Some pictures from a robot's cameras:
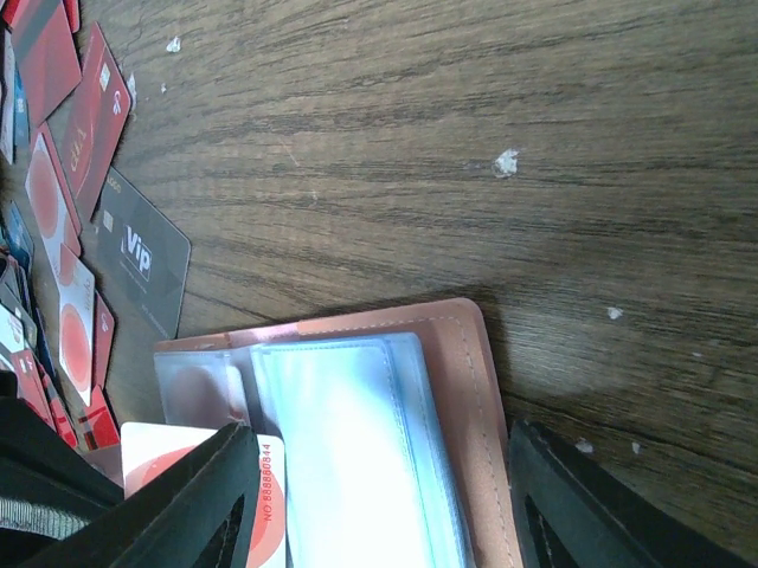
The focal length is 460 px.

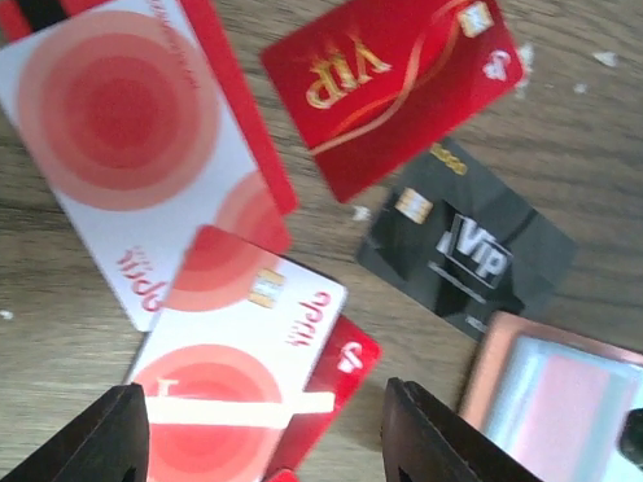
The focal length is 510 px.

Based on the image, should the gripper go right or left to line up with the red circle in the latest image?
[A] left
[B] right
A

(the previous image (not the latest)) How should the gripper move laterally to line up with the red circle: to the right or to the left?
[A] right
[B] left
B

